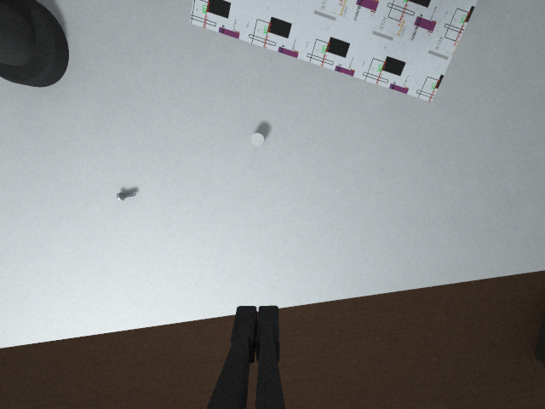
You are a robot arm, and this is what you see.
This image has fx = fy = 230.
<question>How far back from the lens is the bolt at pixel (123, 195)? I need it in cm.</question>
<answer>30.5 centimeters</answer>
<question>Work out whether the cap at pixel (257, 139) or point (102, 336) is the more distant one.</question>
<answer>point (102, 336)</answer>
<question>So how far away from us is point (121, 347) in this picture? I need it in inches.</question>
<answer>47.3 inches</answer>
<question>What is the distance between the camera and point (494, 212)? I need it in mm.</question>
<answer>323 millimeters</answer>
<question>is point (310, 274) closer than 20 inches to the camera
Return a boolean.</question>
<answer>true</answer>
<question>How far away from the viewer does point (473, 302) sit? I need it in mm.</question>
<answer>1123 millimeters</answer>
